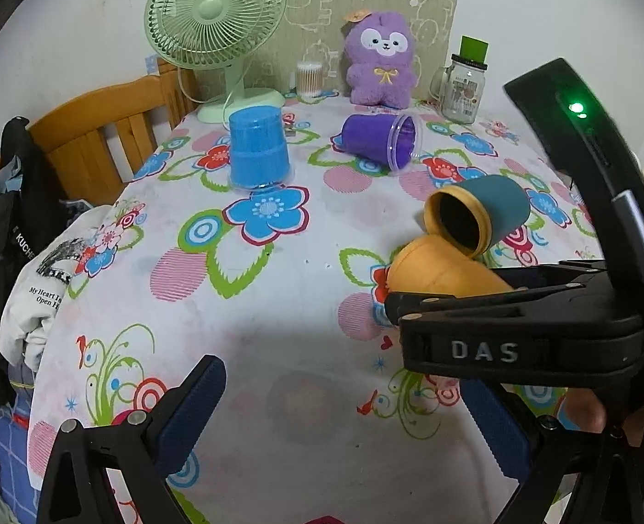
<question>Now find how far the cotton swab pot at (308, 79) is from the orange cup at (435, 273). Reply in plain English.</question>
<answer>Straight-line distance, the orange cup at (435, 273) to the cotton swab pot at (308, 79): 52.3 cm.</answer>
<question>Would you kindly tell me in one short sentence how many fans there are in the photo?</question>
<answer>There is one fan.</answer>
<question>If I'm looking through this camera, how far away is the orange cup at (435, 273)? Answer in a sentence.</question>
<answer>Along the camera's viewing axis, the orange cup at (435, 273) is 14.9 cm out.</answer>
<question>The point at (302, 401) vs the cotton swab pot at (308, 79), which is nearer the lens? Answer in a sentence.</question>
<answer>In this photo, of the point at (302, 401) and the cotton swab pot at (308, 79), the one closer to the camera is the point at (302, 401).</answer>
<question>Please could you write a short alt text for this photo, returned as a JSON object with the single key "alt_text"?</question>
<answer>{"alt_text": "A black gripper reaches over a table with a floral cover, holding colourful cups, a purple plush toy, a glass jar and a pale green fan."}</answer>
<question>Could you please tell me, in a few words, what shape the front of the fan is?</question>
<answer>Round, like a circle</answer>
